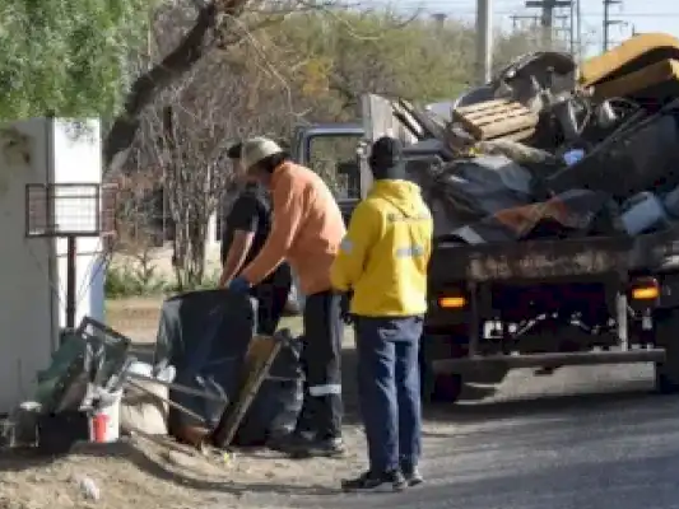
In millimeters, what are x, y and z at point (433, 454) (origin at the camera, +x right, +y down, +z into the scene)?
(581, 1239, 11841)

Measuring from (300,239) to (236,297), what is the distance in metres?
0.52

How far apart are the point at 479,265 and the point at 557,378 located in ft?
9.61

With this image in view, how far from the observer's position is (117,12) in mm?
11678

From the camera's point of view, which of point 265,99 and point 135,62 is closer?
point 135,62

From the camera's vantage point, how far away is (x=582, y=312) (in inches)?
540

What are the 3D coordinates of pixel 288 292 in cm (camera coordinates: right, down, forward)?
(-35, 26, 1319)

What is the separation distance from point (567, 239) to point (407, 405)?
10.8ft

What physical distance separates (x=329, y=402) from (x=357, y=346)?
41.9 inches

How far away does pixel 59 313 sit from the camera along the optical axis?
40.6ft

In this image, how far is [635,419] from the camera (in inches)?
506

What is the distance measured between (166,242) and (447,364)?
14262mm

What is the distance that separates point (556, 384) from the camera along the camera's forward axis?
50.9ft

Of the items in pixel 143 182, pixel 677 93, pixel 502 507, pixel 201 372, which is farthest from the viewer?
pixel 143 182

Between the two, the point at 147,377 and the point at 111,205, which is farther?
the point at 111,205

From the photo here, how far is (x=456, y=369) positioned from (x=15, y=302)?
3152 mm

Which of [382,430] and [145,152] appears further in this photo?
[145,152]

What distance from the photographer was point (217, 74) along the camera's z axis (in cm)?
2528

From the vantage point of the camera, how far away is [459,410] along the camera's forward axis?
14096 mm

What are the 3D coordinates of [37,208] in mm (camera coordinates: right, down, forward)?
(-1943, -299, 12245)

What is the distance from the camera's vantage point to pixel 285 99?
87.0 ft

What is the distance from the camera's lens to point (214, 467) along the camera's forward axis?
35.9 ft

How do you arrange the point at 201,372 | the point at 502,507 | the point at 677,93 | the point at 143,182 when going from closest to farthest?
the point at 502,507, the point at 201,372, the point at 677,93, the point at 143,182
